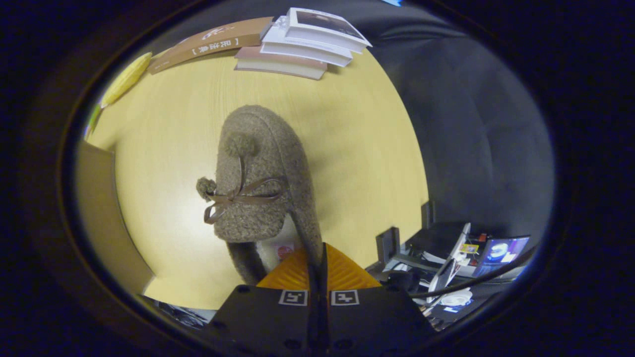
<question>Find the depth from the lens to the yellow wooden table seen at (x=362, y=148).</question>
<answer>0.275 m</answer>
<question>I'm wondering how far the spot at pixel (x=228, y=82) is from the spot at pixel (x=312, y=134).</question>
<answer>0.187 m</answer>
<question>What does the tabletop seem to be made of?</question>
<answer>Light-coloured wood</answer>
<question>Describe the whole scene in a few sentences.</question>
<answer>Through a round fisheye view, a fuzzy grey-brown shoe with a bow and two pom-poms sits on a pale wooden table, near a gripper with orange parts and black-and-white markers. Books and a yellow object are along the far edge of the table. To the right are a dark, wrinkled covering and a cluttered area with a lit screen.</answer>
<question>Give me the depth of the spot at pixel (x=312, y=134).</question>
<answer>0.241 m</answer>
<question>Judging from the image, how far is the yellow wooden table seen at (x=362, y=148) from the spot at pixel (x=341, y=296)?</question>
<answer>0.261 m</answer>
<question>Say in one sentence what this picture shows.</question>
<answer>A fuzzy grey-brown slipper with a bow and pom-poms lies on a light wooden table in front of a gripper, with some books at the far edge.</answer>
